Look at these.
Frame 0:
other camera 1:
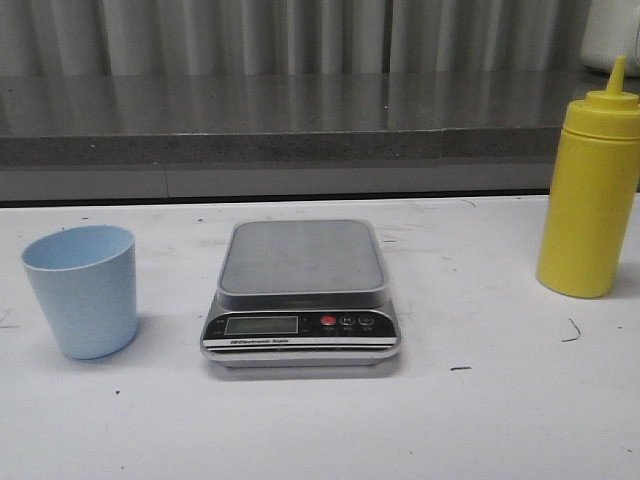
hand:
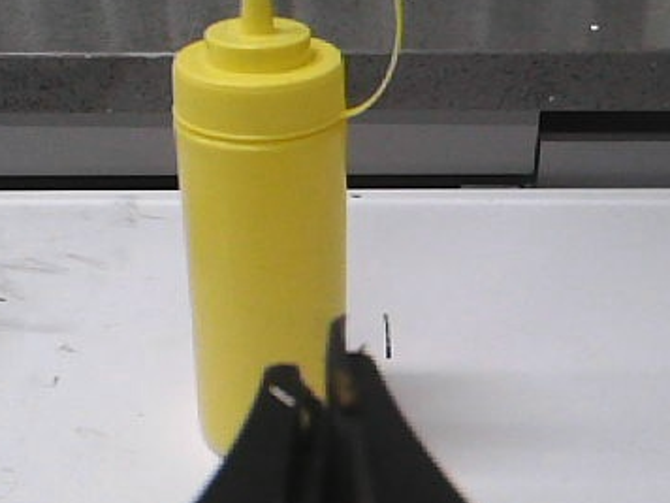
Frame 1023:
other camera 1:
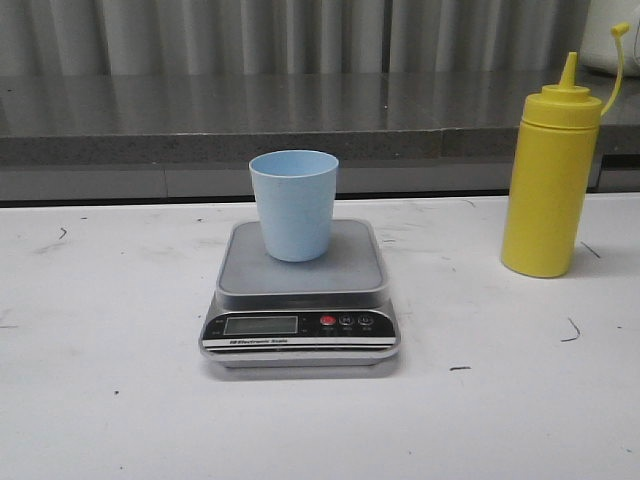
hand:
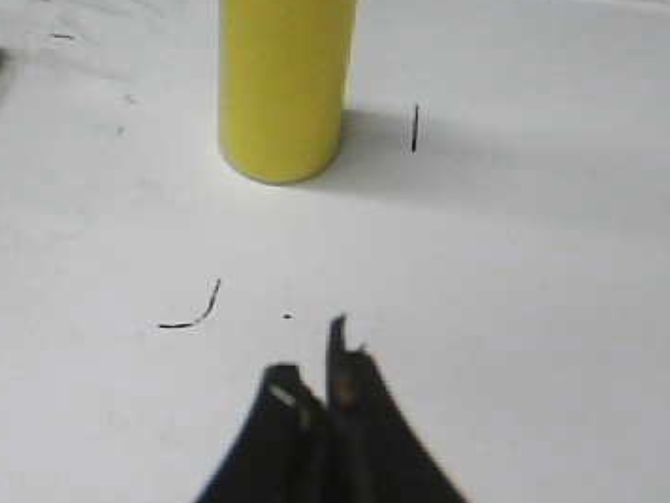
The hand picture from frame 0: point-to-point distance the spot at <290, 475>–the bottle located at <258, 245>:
237 mm
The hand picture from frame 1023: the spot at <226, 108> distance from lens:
440 mm
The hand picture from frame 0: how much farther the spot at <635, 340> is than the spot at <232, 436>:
81 mm
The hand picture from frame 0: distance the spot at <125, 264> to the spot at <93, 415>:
126 mm
